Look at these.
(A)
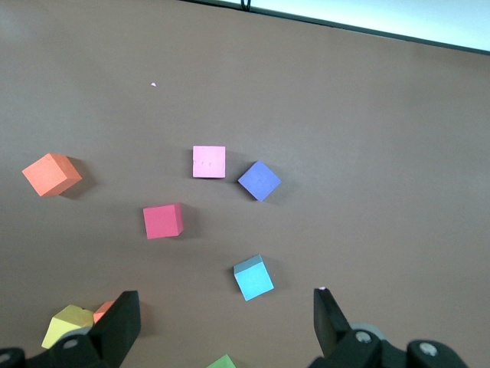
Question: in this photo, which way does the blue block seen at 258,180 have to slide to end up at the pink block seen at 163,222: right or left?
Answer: left

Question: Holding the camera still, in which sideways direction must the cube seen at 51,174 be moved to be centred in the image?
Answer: right

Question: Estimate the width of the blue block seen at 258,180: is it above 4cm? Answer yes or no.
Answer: yes

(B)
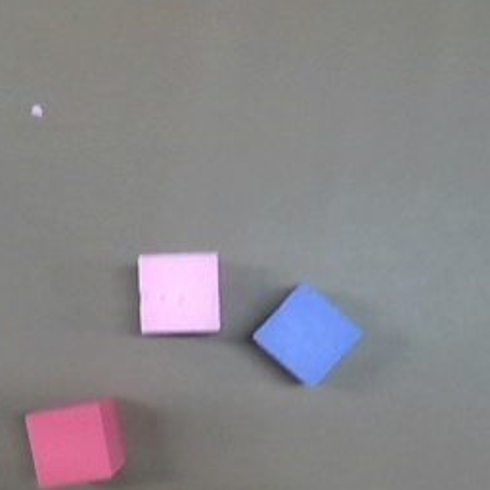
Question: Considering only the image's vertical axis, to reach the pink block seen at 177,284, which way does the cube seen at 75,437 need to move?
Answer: up

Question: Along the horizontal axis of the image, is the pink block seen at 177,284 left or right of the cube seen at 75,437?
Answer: right

